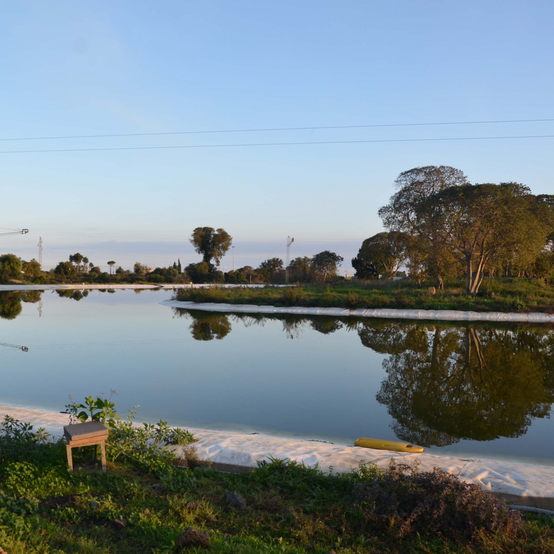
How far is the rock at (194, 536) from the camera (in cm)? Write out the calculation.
Edge pixels: (174, 541), (209, 540)
Physical span ≈ 23.7 cm
Span in pixels = √((209 - 174)² + (541 - 540)²) = 35 px
Focal length ≈ 480 px
Distance from the camera = focal length · physical span / span in pixels = 480 · 23.7 / 35 = 325.0 cm
